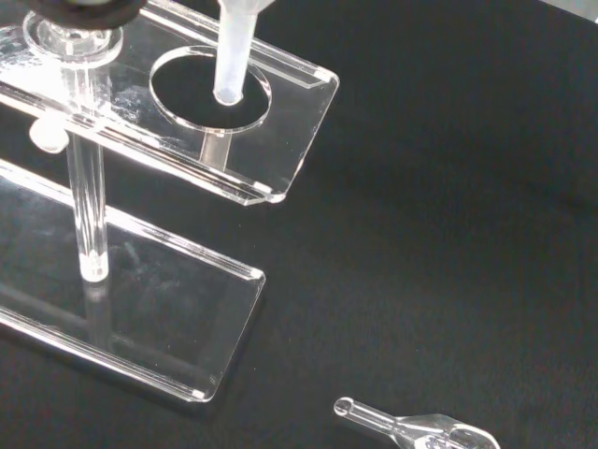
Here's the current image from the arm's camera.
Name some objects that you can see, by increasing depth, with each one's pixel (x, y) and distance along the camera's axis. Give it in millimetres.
1. clear glass tube: [85, 157], 271 mm
2. clear acrylic rack: [84, 277], 356 mm

